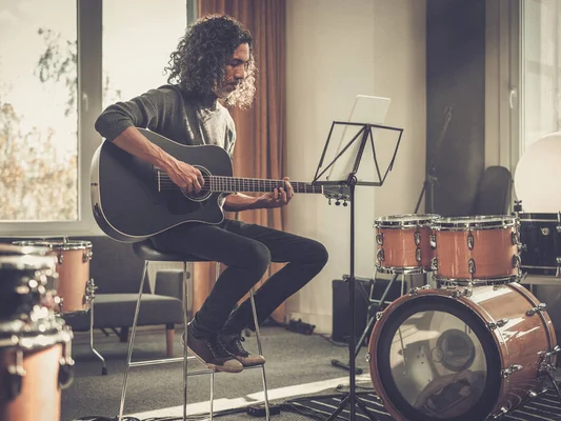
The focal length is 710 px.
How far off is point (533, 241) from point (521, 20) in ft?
6.20

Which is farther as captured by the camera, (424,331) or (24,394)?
(424,331)

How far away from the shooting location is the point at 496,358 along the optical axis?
2651 millimetres

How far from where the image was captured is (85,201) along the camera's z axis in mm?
5172

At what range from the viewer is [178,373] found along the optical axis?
13.0 ft

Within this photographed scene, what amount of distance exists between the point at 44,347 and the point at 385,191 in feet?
13.3

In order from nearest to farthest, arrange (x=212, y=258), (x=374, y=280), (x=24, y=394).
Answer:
(x=24, y=394)
(x=212, y=258)
(x=374, y=280)

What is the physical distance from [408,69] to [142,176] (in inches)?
127

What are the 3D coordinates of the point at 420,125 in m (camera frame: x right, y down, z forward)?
(1.05, -0.64, 5.36)

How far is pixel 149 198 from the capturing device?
2584mm

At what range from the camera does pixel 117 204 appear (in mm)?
2509

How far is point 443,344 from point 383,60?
2.87 meters

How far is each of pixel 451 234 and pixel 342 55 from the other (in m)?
2.71

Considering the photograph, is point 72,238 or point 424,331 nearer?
point 424,331

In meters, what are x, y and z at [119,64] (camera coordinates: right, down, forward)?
(-1.19, -1.08, 5.28)

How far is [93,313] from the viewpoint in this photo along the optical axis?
13.7ft

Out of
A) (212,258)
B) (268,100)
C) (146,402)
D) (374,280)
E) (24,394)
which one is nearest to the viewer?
(24,394)

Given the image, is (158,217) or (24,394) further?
(158,217)

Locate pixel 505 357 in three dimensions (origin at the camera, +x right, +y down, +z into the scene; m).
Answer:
(0.83, 0.54, 2.63)

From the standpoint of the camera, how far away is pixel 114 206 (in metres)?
2.50

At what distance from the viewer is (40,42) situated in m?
5.09

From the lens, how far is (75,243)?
3467mm

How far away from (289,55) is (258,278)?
11.1 ft
